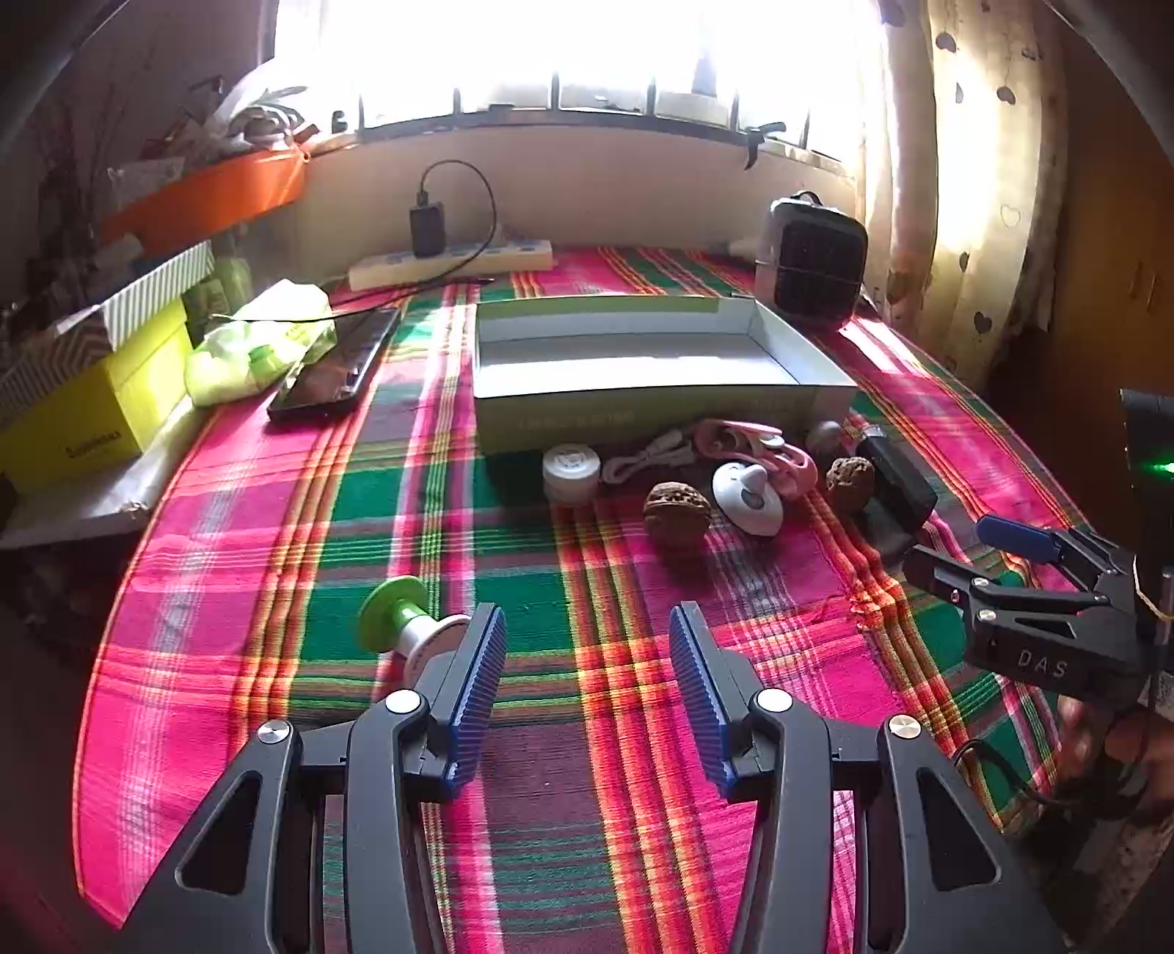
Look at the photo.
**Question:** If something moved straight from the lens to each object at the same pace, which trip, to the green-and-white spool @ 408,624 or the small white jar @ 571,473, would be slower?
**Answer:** the small white jar

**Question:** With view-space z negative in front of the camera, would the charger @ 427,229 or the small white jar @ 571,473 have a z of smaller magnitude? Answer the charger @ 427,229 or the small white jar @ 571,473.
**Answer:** the small white jar

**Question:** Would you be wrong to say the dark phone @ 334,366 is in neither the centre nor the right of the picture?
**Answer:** no

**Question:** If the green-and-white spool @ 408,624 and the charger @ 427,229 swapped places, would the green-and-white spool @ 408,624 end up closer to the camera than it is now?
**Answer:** no

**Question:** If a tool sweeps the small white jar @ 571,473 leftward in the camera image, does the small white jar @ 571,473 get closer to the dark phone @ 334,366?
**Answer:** yes

